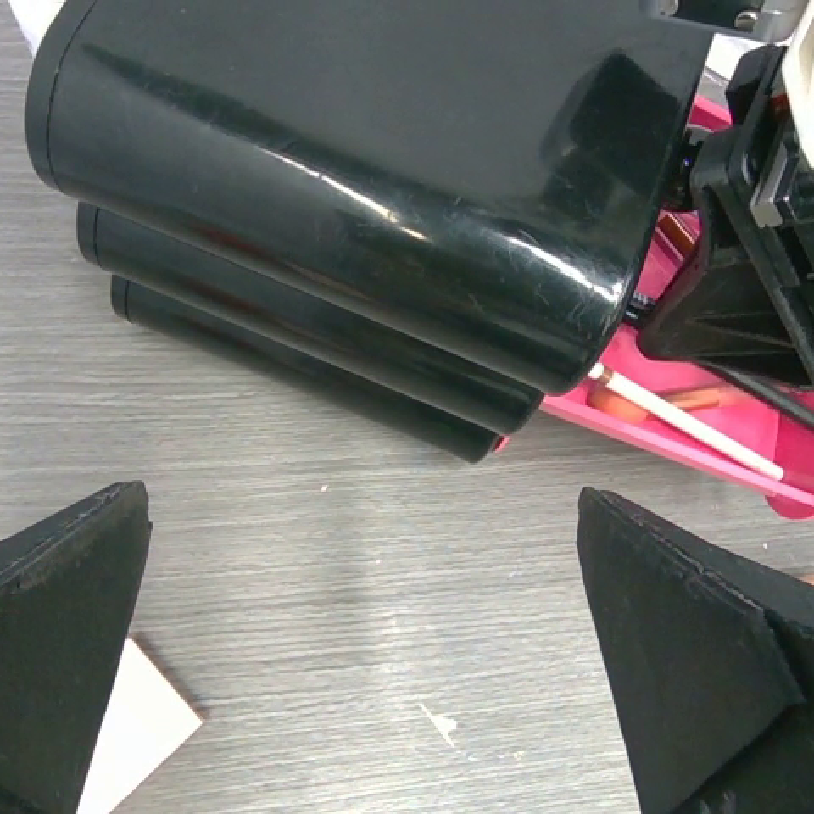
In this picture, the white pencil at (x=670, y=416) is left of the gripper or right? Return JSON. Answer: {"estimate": "right"}
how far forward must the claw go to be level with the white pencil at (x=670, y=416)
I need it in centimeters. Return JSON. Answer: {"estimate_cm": 12}
